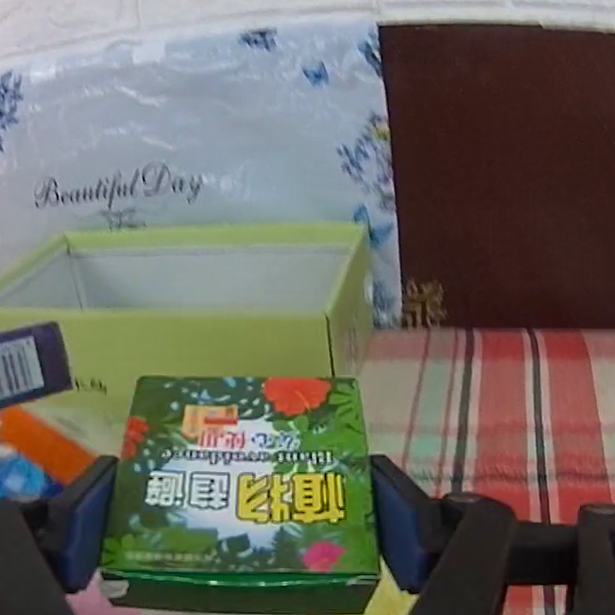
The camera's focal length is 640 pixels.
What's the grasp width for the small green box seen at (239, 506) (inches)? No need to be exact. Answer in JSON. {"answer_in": 2}
